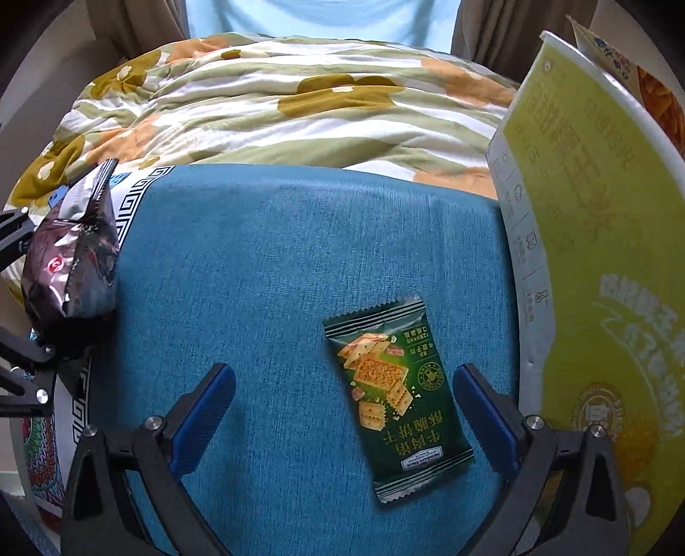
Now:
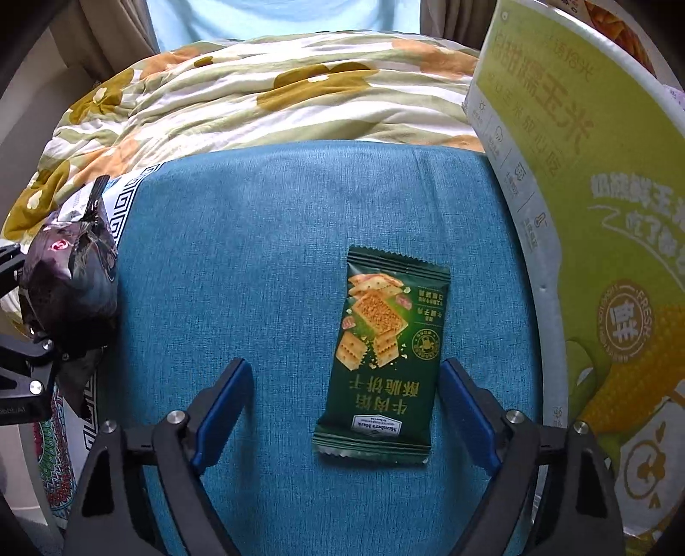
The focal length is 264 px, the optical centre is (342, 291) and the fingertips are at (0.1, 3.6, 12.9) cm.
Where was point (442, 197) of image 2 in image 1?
[448, 253]
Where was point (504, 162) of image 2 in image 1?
[517, 225]
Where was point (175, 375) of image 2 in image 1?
[167, 395]
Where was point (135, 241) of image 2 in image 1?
[137, 250]
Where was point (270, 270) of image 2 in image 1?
[267, 311]
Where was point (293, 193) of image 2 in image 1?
[299, 230]
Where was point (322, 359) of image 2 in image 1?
[308, 404]
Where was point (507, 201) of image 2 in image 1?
[513, 264]
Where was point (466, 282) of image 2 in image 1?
[457, 346]
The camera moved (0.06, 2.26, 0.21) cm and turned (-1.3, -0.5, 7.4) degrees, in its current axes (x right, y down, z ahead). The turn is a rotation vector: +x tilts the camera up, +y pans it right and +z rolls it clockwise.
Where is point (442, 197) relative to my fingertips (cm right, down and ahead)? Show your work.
In image 1: (448, 253)
Lens distortion: too large to triangulate
Depth ≈ 14.3 cm
Right of the camera ≈ 6.0 cm
Down from the camera ≈ -5.7 cm
Offset = (right, down, depth) − fingertips = (6.0, -5.7, 14.3) − (0.1, 3.6, 12.9) = (5.9, -9.3, 1.4) cm
Between the fingers? no
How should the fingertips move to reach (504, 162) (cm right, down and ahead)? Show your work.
In image 1: (517, 225)
Lens distortion: too large to triangulate
Depth ≈ 11.9 cm
Right of the camera ≈ 9.5 cm
Down from the camera ≈ -7.6 cm
Offset = (right, down, depth) − fingertips = (9.5, -7.6, 11.9) − (0.1, 3.6, 12.9) = (9.4, -11.2, -1.0) cm
Between the fingers? no
